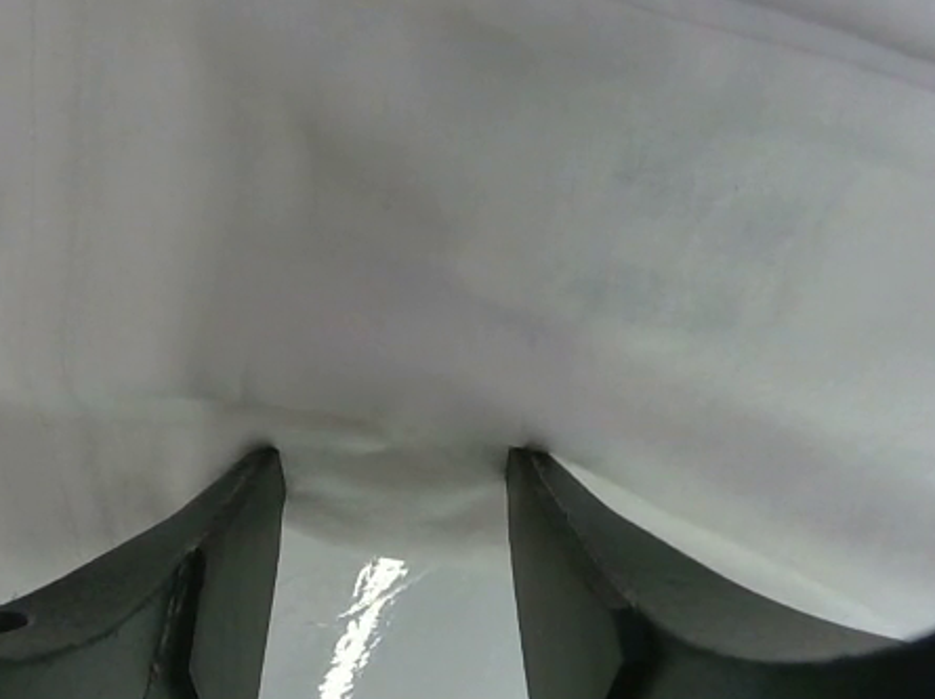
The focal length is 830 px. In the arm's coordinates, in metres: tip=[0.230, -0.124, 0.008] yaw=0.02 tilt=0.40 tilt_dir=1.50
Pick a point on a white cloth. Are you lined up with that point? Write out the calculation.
White cloth: at (398, 171)
Where the gripper would land: (388, 458)
Gap right in the picture ≈ 0.002 m
Gap up in the picture ≈ 0.054 m
Picture right, in the arm's axes = (cos(yaw), sin(yaw)) = (cos(0.02), sin(0.02)) = (1.000, 0.020)
Picture up, in the arm's axes = (-sin(yaw), cos(yaw)) = (-0.020, 1.000)
Move = gap right · picture right + gap up · picture up = 0.002 · (1.000, 0.020) + 0.054 · (-0.020, 1.000) = (0.001, 0.054) m
New position = tip + move = (0.230, -0.124) + (0.001, 0.054) = (0.231, -0.070) m
Distance to move = √(0.001² + 0.054²) = 0.054 m
Lined up (within 0.02 m)? 0.054 ≥ 0.02, so no
